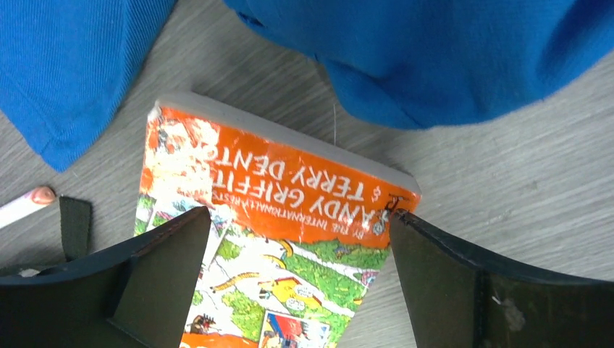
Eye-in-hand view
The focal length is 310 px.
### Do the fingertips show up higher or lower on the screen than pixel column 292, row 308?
higher

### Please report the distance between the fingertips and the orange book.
0.9cm

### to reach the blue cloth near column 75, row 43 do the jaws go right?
no

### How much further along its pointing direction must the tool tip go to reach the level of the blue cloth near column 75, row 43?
7.5cm

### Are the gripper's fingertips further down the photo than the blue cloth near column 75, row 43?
yes

